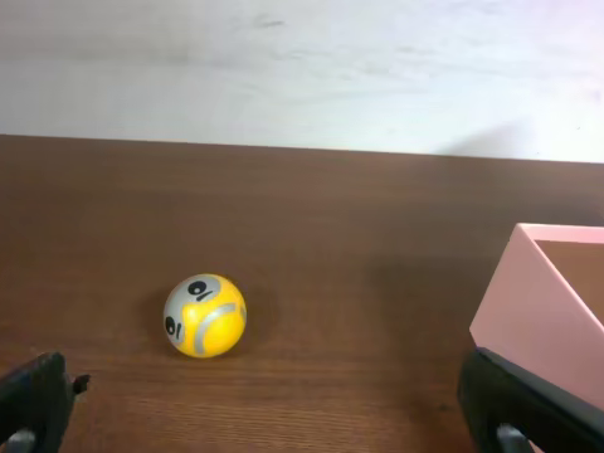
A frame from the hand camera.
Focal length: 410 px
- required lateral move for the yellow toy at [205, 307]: Left
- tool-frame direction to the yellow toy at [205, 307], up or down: Down
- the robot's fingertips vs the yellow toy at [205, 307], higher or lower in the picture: Lower
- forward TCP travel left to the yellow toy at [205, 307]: 0.151 meters
